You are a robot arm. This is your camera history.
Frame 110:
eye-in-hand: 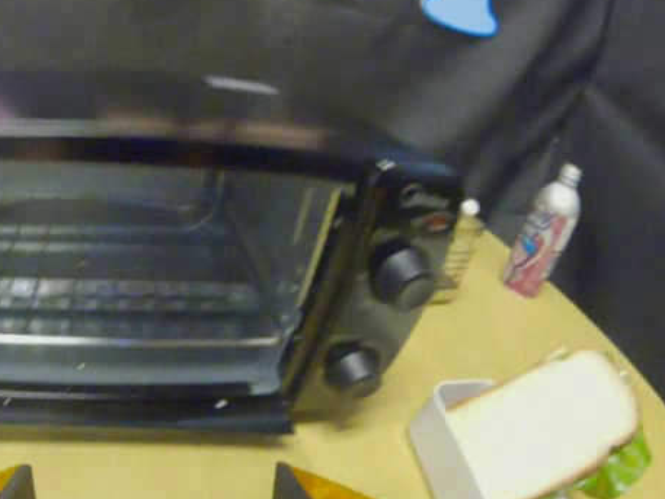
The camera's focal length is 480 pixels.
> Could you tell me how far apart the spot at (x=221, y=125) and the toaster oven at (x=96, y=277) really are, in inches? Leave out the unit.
6.7
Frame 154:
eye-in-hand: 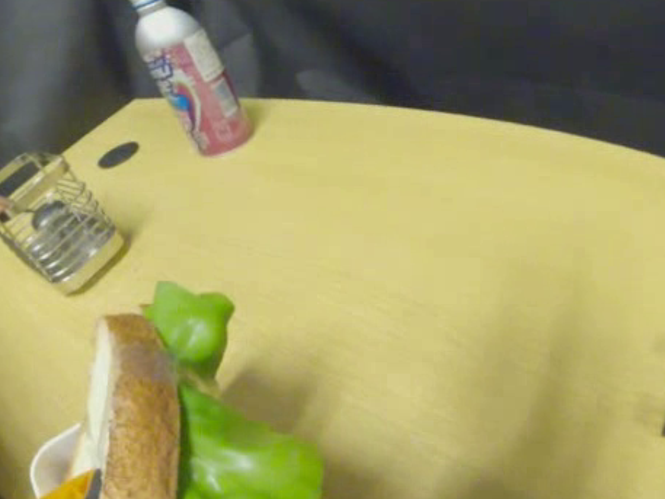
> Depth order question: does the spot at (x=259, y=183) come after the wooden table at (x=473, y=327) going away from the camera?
yes
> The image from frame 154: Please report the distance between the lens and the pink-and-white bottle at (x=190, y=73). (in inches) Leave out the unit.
14.2
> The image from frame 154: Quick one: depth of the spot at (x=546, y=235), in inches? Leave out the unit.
10.8
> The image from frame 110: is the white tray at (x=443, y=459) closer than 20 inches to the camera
yes
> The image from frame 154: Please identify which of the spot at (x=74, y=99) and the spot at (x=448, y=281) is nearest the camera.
spot at (x=448, y=281)
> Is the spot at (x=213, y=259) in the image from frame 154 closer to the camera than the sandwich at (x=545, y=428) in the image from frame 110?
no
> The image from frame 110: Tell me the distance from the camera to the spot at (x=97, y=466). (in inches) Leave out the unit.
8.0
